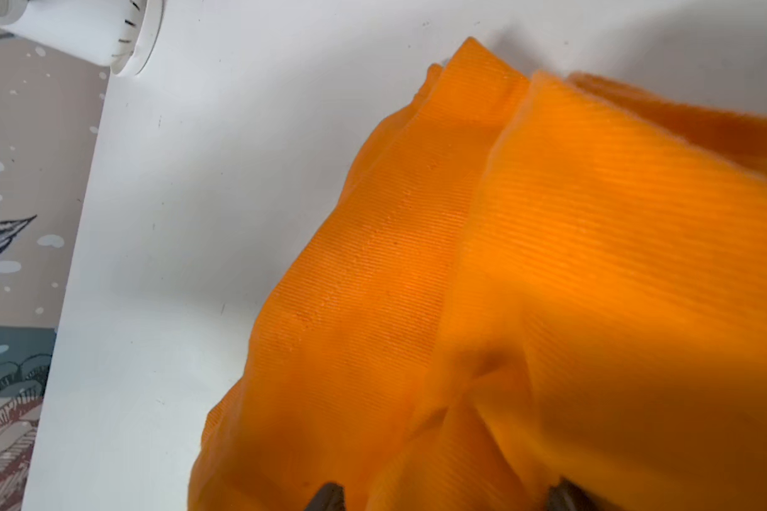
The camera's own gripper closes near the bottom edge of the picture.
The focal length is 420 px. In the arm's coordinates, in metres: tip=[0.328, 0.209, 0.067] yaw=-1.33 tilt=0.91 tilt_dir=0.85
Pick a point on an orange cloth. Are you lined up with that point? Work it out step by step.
Orange cloth: at (713, 314)
Spot straight below the gripper: (548, 462)
Offset right in the image ≈ 0.055 m
Offset up in the image ≈ 0.036 m
Image right, in the arm's axes = (cos(yaw), sin(yaw)) = (cos(-1.33), sin(-1.33)) = (0.238, -0.971)
Image up, in the arm's axes = (-sin(yaw), cos(yaw)) = (0.971, 0.238)
Move = offset right × image right + offset up × image up = 0.055 × (0.238, -0.971) + 0.036 × (0.971, 0.238) = (0.048, -0.045) m
Target = tip + move = (0.328, 0.209) + (0.048, -0.045) = (0.376, 0.164) m
Distance to move = √(0.048² + (-0.045)²) = 0.066 m
Lined up (within 0.02 m)? 0.066 ≥ 0.02, so no
